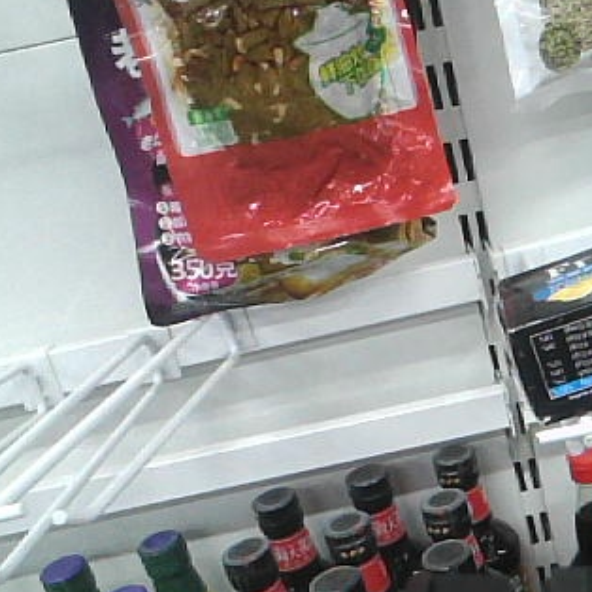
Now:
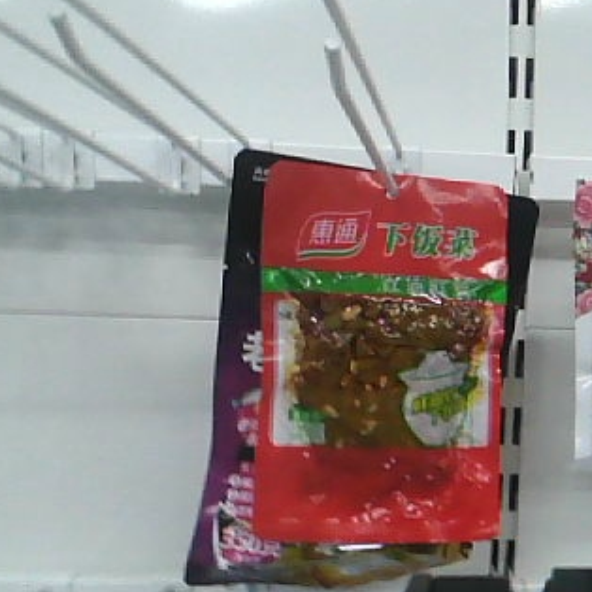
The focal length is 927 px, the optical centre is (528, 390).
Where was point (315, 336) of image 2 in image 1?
[186, 18]
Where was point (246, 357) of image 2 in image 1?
[120, 63]
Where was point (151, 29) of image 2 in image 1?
out of view
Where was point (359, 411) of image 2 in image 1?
[263, 97]
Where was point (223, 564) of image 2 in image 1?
[182, 297]
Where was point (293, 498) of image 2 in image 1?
[226, 212]
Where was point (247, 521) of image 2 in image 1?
[190, 247]
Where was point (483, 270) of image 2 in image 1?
out of view
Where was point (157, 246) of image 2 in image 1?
out of view
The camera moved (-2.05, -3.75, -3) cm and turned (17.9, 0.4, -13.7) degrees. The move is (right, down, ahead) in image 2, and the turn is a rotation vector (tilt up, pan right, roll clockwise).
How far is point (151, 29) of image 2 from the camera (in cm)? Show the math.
Same point in image 1: out of view, so can't triangulate
Depth by eye ≈ 62.0 cm
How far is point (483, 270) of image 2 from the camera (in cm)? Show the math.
Same point in image 1: out of view, so can't triangulate
Depth by eye ≈ 57.6 cm
